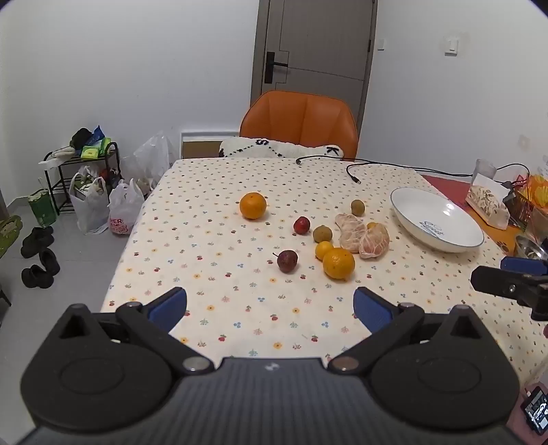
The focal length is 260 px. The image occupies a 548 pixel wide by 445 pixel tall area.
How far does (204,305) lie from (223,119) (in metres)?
1.687

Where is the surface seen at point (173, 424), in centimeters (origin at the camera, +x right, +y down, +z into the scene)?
(-2.0, 3.9, 3.7)

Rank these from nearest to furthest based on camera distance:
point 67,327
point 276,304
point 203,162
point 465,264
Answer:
1. point 67,327
2. point 276,304
3. point 465,264
4. point 203,162

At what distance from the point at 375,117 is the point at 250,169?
149.9 cm

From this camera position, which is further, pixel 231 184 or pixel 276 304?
pixel 231 184

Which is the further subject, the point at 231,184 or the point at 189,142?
the point at 189,142

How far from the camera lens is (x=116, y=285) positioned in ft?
0.834

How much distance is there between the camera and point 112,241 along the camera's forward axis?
1.451 m

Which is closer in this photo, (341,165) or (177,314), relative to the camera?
(177,314)

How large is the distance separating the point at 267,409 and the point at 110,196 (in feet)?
5.381

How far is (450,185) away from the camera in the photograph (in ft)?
2.222

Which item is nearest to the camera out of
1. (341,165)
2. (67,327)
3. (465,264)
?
(67,327)

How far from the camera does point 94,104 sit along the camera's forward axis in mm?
1366

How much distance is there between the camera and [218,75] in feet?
4.879

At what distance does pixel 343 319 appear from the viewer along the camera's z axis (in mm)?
252

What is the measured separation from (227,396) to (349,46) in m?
2.066

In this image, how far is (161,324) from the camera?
0.103 meters

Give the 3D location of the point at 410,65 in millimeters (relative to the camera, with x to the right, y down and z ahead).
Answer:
(849, -1003, 1157)

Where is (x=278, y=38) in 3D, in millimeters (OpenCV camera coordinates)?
(42, -1301, 1385)

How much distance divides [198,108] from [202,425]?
1.857 m

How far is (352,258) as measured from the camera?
0.296m

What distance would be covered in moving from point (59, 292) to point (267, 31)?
2.091 meters

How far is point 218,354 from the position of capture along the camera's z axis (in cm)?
20.7
